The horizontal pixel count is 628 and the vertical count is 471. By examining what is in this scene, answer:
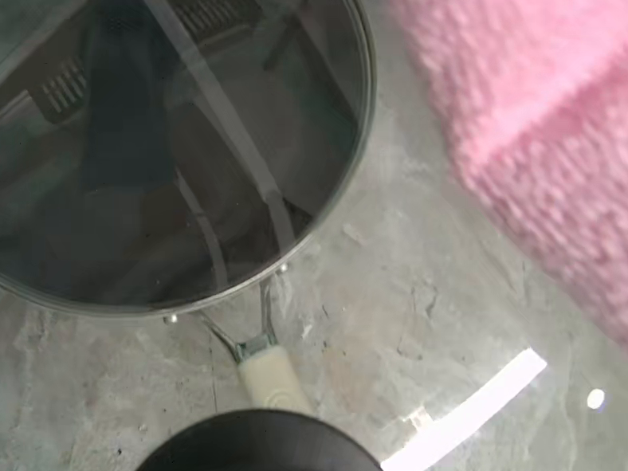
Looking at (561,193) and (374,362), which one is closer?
(561,193)

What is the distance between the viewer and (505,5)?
0.08 m

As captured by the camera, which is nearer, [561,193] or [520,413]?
[561,193]

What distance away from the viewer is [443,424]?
0.39m

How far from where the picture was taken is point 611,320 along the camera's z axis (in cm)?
9.5

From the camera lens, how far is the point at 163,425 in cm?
36.3

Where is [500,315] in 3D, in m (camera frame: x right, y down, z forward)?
(0.138, 0.058, 0.418)

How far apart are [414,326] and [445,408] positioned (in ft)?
0.19

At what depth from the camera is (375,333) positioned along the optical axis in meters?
0.40

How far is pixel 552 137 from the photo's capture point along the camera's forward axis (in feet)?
0.30

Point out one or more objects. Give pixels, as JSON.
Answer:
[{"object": "cream handle", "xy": [274, 380]}]

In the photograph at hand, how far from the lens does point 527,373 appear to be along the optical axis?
1.332 feet

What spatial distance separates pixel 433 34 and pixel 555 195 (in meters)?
0.03

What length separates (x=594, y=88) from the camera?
9.0 centimetres

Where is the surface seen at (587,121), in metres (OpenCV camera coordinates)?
(0.042, -0.016, 0.089)

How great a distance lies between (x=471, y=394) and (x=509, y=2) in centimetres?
35.4

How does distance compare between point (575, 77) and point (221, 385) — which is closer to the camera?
point (575, 77)
